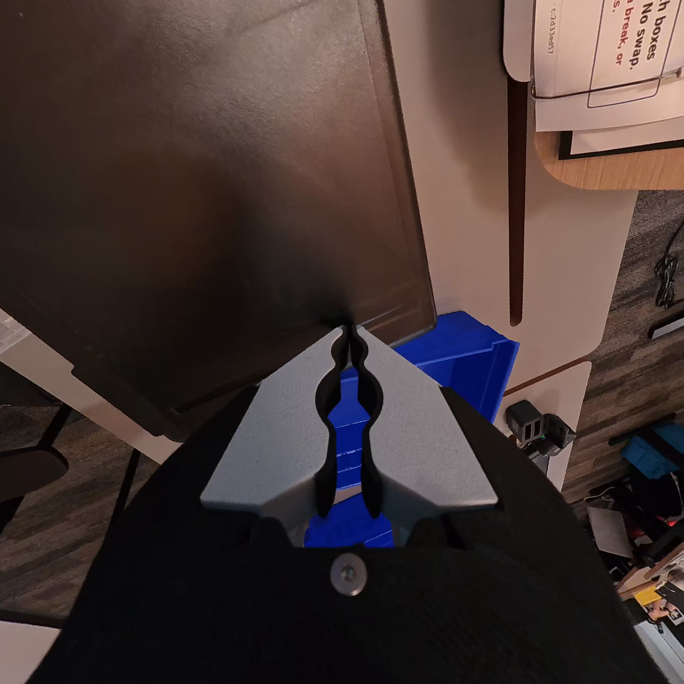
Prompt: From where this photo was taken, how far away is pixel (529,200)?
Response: Around 37.5 cm.

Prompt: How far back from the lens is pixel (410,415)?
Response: It's 8.4 cm away.

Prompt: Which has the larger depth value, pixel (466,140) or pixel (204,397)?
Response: My answer is pixel (466,140).

